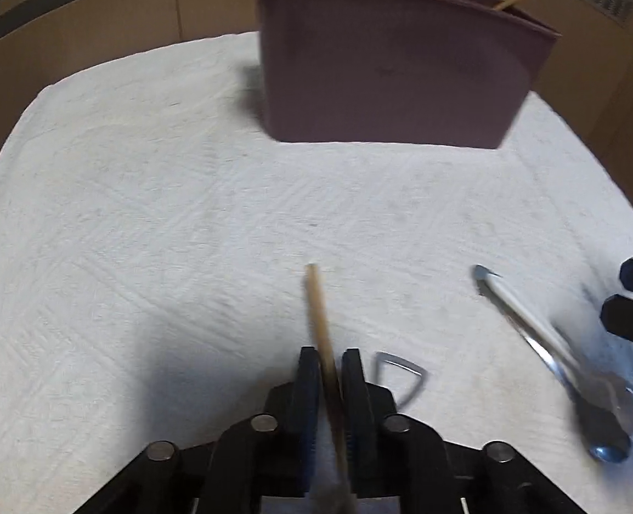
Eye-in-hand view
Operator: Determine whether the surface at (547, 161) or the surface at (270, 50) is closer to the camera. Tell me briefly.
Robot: The surface at (270, 50) sits closer.
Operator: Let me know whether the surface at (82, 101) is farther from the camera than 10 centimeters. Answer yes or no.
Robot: Yes
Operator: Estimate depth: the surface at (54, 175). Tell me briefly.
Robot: Approximately 18.0 centimeters.
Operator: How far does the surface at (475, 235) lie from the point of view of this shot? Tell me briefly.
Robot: Maybe 17.2 centimeters.
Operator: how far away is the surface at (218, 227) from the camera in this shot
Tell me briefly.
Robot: 16.3 centimeters.
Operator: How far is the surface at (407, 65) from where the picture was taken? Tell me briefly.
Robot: Depth: 16.1 centimeters.
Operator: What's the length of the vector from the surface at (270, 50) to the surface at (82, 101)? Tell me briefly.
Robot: 21.3 centimeters
